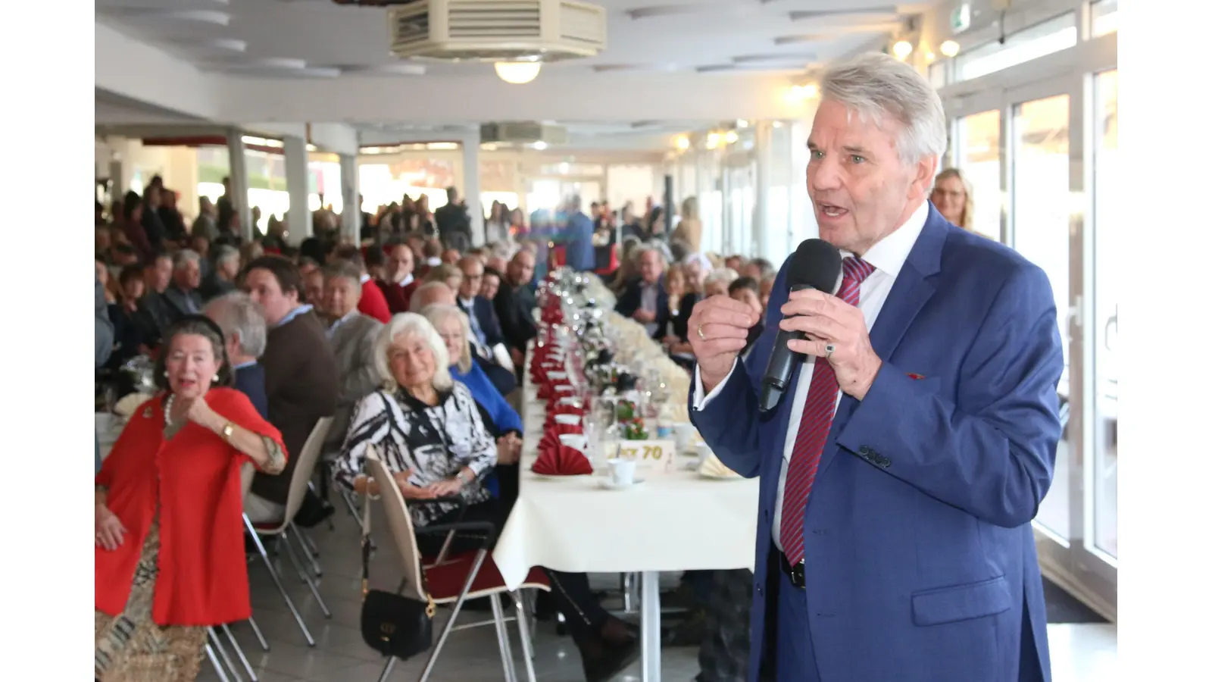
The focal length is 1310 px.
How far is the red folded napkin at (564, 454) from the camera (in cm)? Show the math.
Opposite edges: (531, 468), (593, 468)
Actual size ≈ 19.5 cm
Size in the image = 593 − 531 = 62 px
Distance = focal length × actual size ÷ size in the image = 1310 × 19.5 ÷ 62 = 412.0 cm
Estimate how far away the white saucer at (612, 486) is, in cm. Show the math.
Opposite edges: (597, 480), (643, 483)
Actual size ≈ 14.2 cm
Size in the image = √((643 − 597)² + (483 − 480)²) = 46 px
Distance = focal length × actual size ÷ size in the image = 1310 × 14.2 ÷ 46 = 404.4 cm
